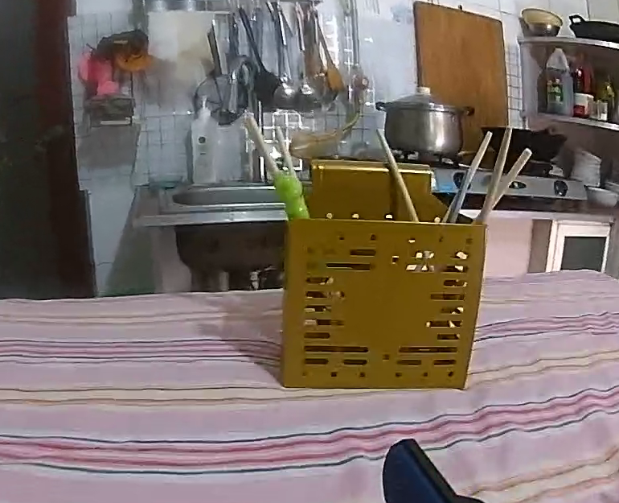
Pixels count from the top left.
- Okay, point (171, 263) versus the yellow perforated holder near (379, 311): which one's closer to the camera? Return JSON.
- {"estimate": "yellow perforated holder near (379, 311)"}
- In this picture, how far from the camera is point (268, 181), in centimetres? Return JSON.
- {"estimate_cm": 159}
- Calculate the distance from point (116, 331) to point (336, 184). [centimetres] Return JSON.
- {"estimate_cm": 24}
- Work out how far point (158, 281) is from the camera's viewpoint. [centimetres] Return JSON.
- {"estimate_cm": 126}
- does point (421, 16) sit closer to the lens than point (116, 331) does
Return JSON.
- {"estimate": false}
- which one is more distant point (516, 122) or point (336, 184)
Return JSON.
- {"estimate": "point (516, 122)"}
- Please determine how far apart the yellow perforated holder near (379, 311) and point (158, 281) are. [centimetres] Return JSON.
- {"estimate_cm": 99}
